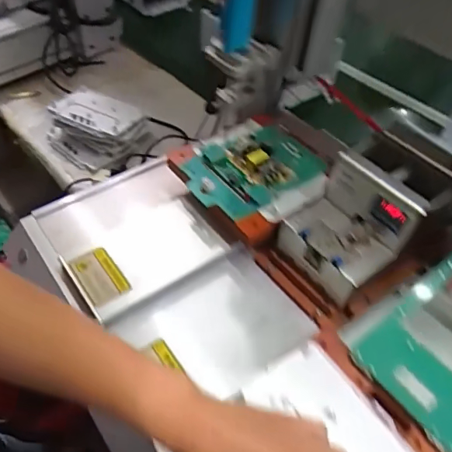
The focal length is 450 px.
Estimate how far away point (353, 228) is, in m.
0.506
